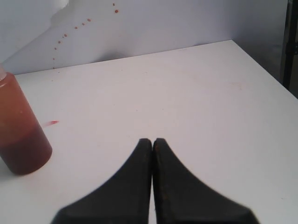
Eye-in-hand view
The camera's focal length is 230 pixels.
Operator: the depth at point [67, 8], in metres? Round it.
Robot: 0.64m.
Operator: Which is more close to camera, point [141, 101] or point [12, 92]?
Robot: Point [12, 92].
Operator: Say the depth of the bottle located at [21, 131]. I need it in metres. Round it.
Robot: 0.35m.
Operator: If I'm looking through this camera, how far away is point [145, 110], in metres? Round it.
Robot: 0.47m.
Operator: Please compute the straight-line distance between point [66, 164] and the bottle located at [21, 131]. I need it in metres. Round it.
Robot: 0.09m.
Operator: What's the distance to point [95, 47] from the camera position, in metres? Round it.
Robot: 0.71m.
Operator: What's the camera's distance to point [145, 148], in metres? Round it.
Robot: 0.10m.
